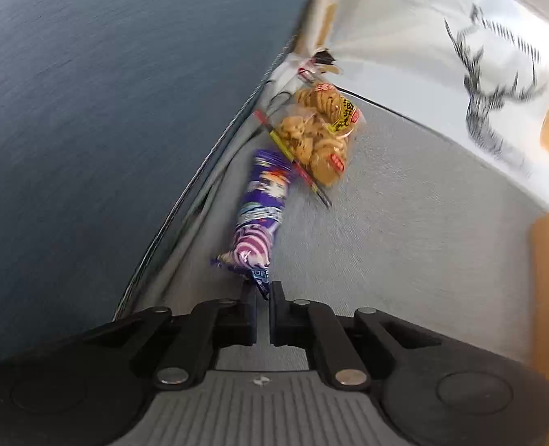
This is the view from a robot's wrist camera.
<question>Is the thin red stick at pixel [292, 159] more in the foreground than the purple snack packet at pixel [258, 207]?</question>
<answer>no</answer>
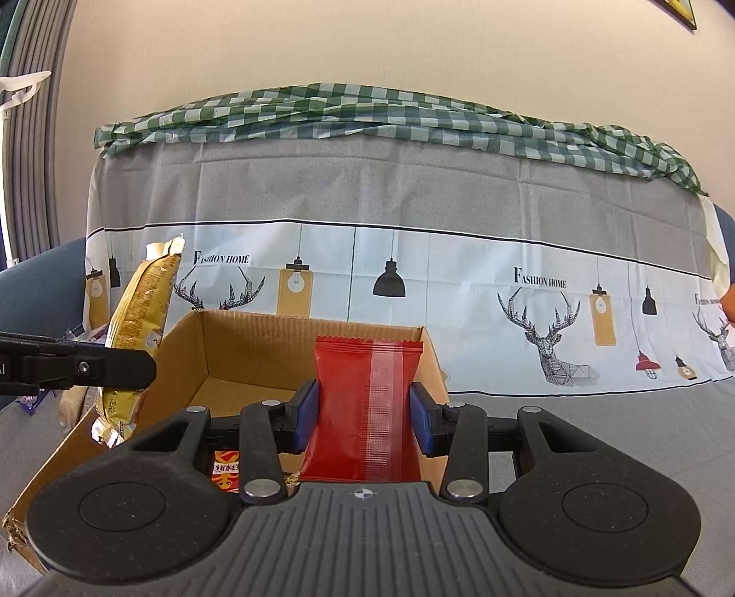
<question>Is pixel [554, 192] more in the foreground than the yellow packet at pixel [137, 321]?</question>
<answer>no</answer>
